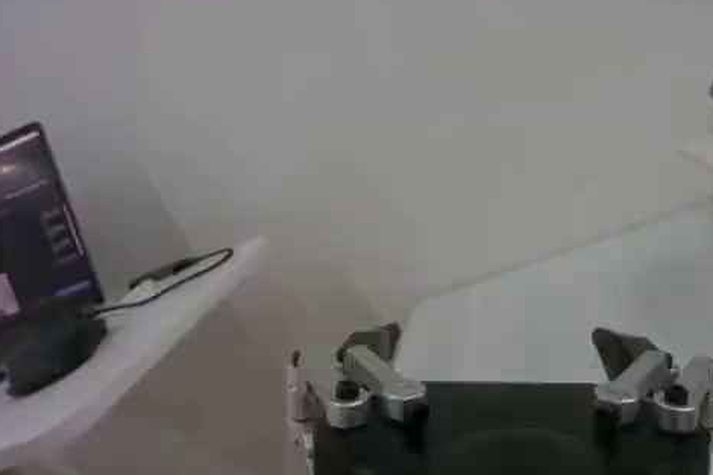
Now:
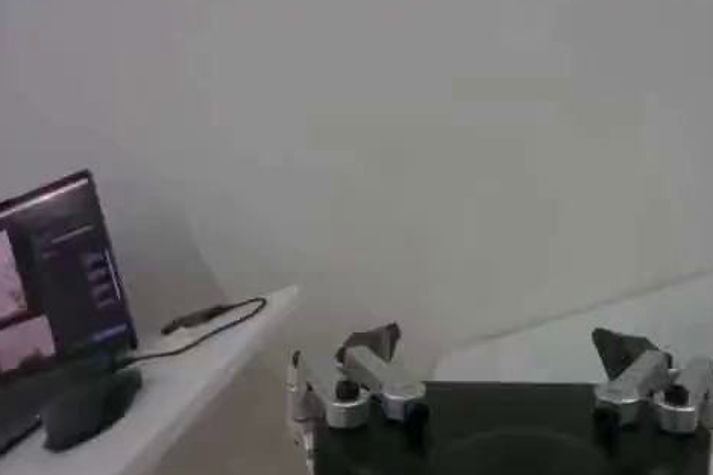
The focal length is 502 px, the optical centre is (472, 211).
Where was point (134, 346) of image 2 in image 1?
[100, 300]
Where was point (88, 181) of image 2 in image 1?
[40, 134]
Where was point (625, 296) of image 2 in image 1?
[593, 240]
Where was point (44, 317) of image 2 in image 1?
[4, 276]
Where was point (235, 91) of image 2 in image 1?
[191, 39]
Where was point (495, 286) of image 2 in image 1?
[465, 233]
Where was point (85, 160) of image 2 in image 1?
[36, 114]
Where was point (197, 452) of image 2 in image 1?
[177, 409]
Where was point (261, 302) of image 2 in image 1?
[228, 252]
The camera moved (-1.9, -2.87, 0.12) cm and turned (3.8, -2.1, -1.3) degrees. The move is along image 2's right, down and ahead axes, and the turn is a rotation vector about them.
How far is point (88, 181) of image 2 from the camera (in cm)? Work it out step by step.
Same point in image 1: (40, 134)
Lens distortion: small
Corrected for the turn = (40, 134) rotated by (-3.8, 2.1, 1.3) degrees = (76, 160)
Parallax in y = 160 - 181 = -21 px
Pixels from centre = 160 - 211 = -51 px
Depth = (focal length * move down - pixels from centre * move ahead) / parallax = (502 * (-2.87) - (-51) * 0.12) / (-21) = (-1440.74 - (-6.12)) / (-21) = -1434.62 / (-21) = 68.3 cm
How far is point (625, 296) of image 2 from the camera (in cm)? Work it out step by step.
Same point in image 1: (593, 240)
Lens distortion: small
Corrected for the turn = (593, 240) rotated by (-3.8, 2.1, 1.3) degrees = (612, 277)
Parallax in y = 277 - 296 = -19 px
Pixels from centre = 277 - 211 = 66 px
Depth = (focal length * move down - pixels from centre * move ahead) / parallax = (502 * (-2.87) - 66 * 0.12) / (-19) = (-1440.74 - 7.92) / (-19) = -1448.66 / (-19) = 76.2 cm
